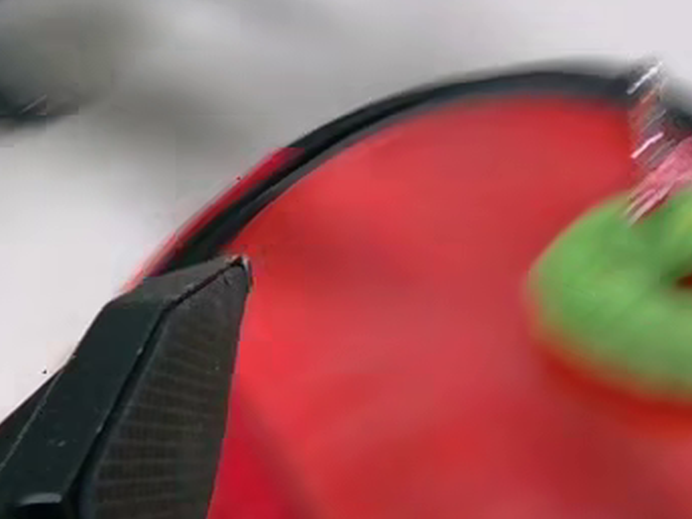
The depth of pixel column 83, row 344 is 7.7 cm.
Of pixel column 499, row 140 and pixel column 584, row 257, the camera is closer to pixel column 584, row 257.
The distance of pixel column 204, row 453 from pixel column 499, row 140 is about 16.3 cm.
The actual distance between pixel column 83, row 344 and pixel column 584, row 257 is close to 13.7 cm.
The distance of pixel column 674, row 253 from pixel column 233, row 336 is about 12.2 cm.
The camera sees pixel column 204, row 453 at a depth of 8.8 cm.
